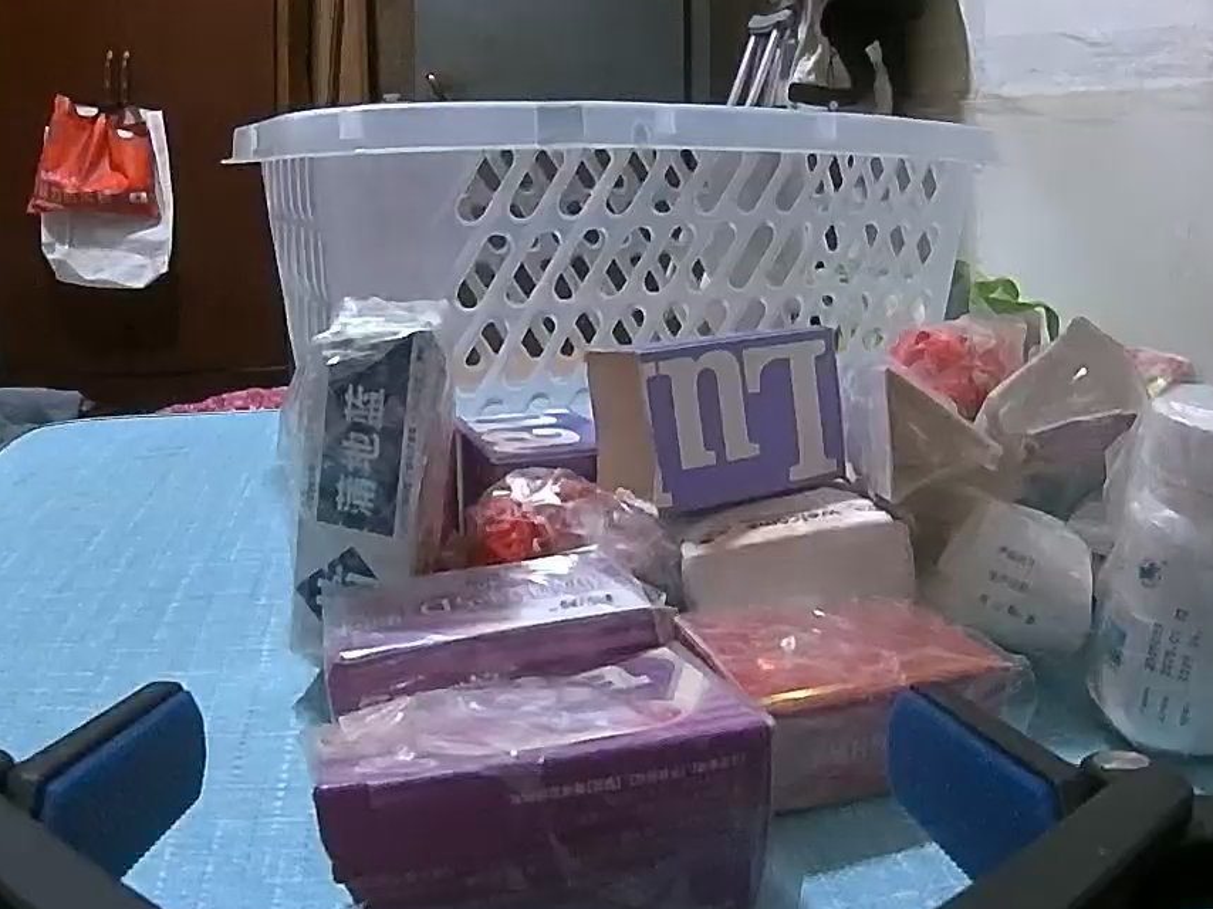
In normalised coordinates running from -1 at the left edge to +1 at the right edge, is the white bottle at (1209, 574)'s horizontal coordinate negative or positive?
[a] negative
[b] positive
b
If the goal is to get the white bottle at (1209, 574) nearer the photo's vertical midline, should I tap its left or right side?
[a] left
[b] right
b
